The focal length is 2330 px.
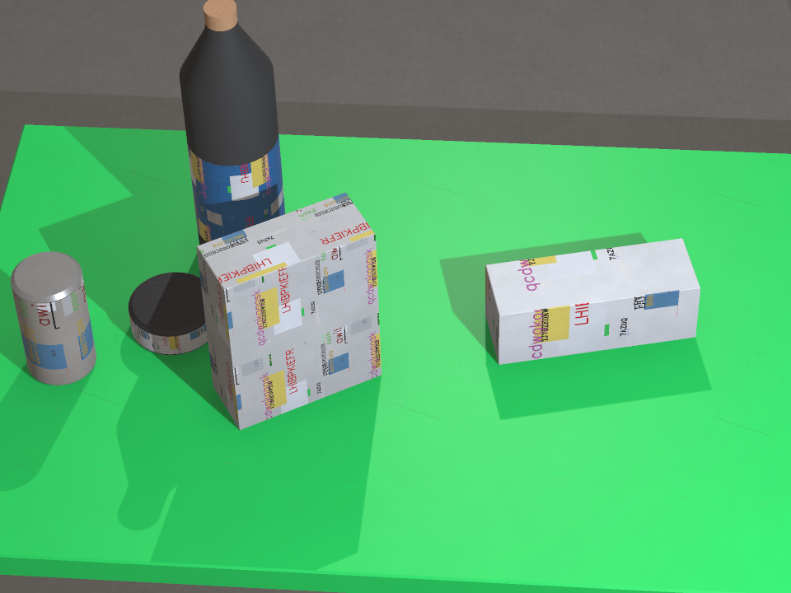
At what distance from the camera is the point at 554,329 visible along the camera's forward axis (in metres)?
2.200

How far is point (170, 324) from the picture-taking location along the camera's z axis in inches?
87.49

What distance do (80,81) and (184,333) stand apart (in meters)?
1.320

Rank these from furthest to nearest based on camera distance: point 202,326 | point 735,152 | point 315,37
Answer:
point 315,37 > point 735,152 > point 202,326

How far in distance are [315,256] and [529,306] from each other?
0.232 metres

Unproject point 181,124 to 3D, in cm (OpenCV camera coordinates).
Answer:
(-31.1, -25.0, 339.2)

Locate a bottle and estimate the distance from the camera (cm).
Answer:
(231, 127), 216.2 cm

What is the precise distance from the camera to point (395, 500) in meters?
2.113

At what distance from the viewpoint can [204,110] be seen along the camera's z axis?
2.153m

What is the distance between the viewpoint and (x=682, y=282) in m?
2.197

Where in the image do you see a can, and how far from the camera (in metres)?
[169, 314], 2.232 metres

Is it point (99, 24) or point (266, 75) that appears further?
point (99, 24)

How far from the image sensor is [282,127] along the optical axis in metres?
3.383

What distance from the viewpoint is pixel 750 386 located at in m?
2.197

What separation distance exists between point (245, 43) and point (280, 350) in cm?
28.3

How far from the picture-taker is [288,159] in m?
2.430

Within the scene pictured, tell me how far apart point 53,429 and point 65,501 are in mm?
88

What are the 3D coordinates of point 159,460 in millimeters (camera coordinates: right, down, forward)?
(-218, 152, 2152)

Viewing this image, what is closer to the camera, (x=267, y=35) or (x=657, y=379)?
(x=657, y=379)
